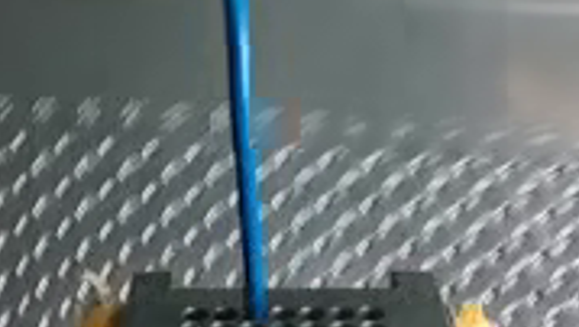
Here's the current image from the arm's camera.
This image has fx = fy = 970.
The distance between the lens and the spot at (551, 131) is 43 cm.
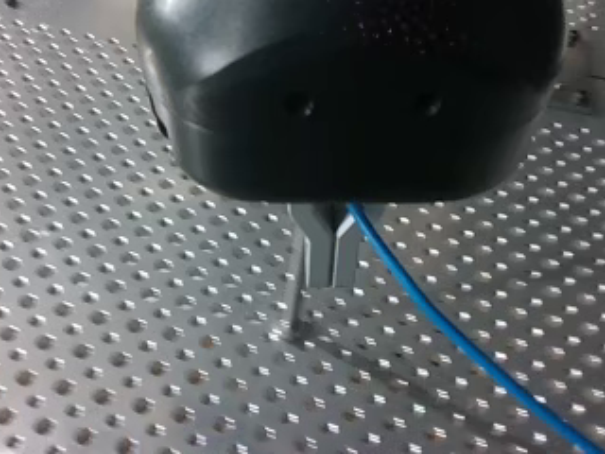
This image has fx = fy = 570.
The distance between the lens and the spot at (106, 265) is 32 cm.
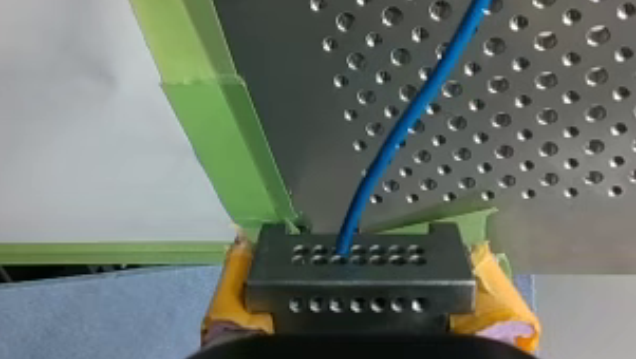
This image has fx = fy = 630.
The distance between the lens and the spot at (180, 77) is 32 cm.
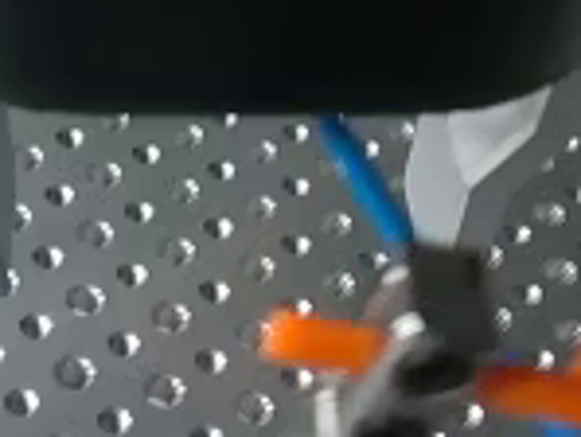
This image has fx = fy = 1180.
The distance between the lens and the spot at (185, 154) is 30 cm.
